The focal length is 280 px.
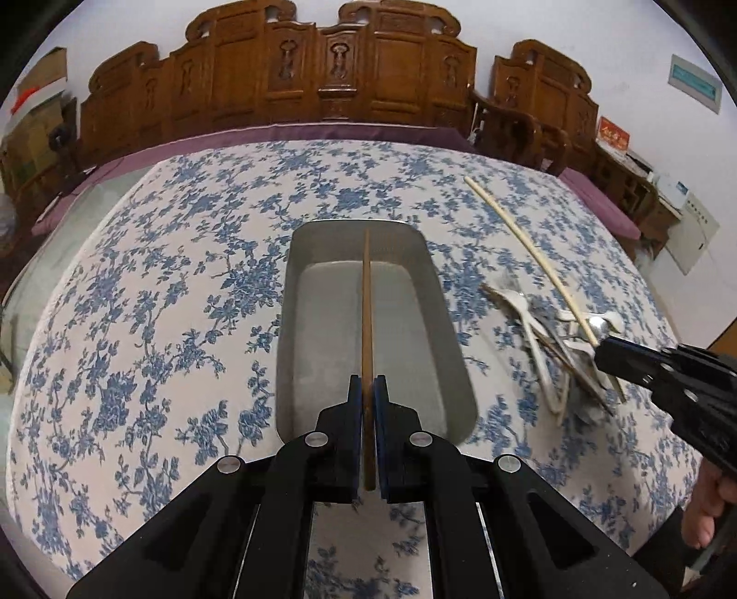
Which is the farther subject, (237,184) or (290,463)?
(237,184)

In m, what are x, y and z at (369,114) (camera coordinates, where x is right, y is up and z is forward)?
(0.005, 0.847, 0.988)

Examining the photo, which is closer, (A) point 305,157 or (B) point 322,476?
(B) point 322,476

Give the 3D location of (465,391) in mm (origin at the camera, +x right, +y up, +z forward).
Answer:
(67, -53, 181)

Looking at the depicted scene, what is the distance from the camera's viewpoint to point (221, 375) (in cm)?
21.2

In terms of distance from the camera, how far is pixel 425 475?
2.71 inches

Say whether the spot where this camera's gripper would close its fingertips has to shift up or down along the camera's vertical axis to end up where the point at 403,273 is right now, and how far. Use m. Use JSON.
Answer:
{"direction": "up", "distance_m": 0.078}

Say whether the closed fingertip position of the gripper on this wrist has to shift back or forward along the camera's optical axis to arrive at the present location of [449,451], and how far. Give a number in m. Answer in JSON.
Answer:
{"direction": "back", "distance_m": 0.057}

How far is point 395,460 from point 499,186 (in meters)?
0.561

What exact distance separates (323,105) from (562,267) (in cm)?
111.1

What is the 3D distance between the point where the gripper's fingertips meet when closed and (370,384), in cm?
0.3

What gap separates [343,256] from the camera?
294 mm

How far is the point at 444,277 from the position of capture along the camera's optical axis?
0.991 feet

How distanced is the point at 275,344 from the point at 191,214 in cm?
27.2

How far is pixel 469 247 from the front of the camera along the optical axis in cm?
34.0

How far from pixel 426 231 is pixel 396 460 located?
0.322m

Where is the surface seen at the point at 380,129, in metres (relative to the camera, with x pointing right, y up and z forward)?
(0.049, 0.719, 0.937)

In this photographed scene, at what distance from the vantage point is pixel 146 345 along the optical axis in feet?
0.711

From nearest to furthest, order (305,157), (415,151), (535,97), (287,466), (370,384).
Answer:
(287,466) < (370,384) < (305,157) < (415,151) < (535,97)

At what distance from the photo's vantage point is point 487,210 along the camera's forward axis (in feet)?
1.344

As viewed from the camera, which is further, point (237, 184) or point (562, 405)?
point (237, 184)

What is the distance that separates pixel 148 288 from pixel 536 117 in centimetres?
161.6

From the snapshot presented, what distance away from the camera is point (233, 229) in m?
0.327

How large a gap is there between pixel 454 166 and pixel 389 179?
0.183 metres

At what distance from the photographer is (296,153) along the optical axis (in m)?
0.483

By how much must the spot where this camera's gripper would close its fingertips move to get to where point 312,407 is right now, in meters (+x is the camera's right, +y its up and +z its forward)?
(-0.042, -0.036, 0.074)

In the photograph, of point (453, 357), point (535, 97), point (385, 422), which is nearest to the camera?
point (385, 422)
